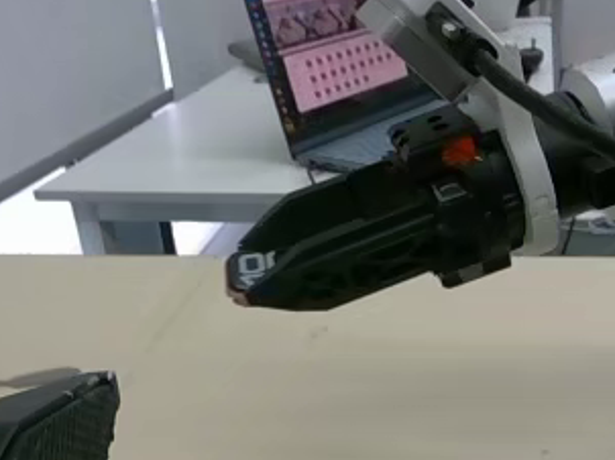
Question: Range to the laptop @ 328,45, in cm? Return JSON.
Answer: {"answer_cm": 108.6}

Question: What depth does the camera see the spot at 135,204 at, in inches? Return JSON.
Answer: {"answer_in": 42.4}

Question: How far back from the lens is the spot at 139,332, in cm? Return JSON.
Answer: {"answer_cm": 62.2}

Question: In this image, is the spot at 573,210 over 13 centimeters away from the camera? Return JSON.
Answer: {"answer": true}

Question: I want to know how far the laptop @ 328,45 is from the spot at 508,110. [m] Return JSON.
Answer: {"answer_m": 0.832}

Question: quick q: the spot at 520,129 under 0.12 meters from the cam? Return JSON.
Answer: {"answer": false}

